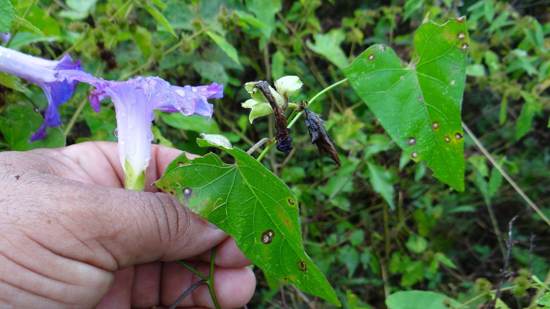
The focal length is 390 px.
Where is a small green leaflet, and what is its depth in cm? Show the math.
Pixel: (248, 211)
Edge pixels: (184, 153), (339, 302)
Size in pixels = sqrt((339 - 184)^2 + (302 - 153)^2) = 215 px
Real size: about 7.0 cm
Depth = focal length * real size / size in pixels = 390 * 7.0 / 215 = 12.7 cm
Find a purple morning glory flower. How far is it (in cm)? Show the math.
Pixel: (142, 112)
Edge pixels: (96, 111), (223, 94)
Size in pixels = sqrt((223 - 96)^2 + (111 - 94)^2) = 128 px
Real size: about 4.9 cm
Depth = focal length * real size / size in pixels = 390 * 4.9 / 128 = 14.9 cm
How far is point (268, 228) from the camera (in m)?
0.127
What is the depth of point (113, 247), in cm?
13.3
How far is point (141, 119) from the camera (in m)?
0.152
